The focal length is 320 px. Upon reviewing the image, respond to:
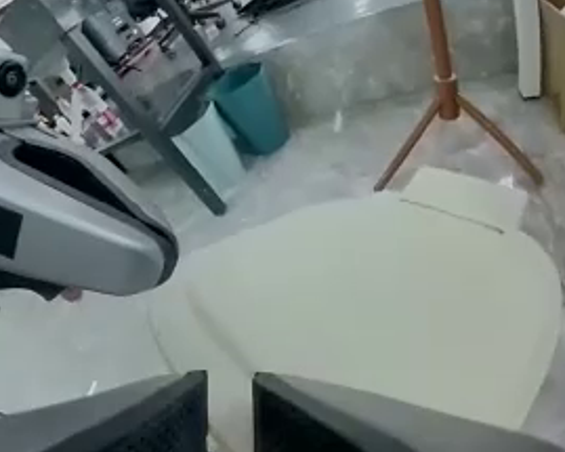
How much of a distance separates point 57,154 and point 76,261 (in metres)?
0.063

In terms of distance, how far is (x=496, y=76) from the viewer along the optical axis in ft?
3.059

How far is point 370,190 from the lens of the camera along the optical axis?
879 millimetres

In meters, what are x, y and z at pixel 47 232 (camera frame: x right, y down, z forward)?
(-0.076, 0.002, 0.086)

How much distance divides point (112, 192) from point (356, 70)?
3.628ft

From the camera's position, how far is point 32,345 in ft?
3.527

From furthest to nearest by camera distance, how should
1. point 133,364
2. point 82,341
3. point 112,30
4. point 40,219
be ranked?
point 112,30
point 82,341
point 133,364
point 40,219

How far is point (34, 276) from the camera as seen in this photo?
0.090 metres

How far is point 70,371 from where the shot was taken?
0.904m

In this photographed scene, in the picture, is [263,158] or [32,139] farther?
[263,158]

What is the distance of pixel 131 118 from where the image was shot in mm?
786

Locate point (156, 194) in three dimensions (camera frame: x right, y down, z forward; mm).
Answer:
(-582, -148, 1392)

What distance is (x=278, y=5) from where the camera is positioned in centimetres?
149.2

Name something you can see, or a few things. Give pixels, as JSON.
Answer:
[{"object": "lid", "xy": [395, 305]}]

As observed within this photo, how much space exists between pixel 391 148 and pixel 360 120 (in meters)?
0.205

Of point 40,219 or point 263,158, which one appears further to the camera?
point 263,158

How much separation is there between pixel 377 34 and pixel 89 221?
3.609ft

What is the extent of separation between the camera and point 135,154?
1646mm
